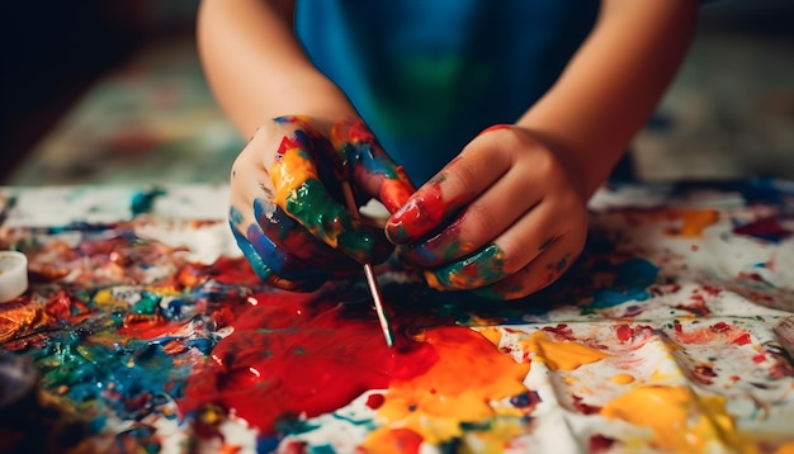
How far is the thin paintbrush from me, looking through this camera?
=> 55.1 cm.
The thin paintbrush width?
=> 0.5 cm.
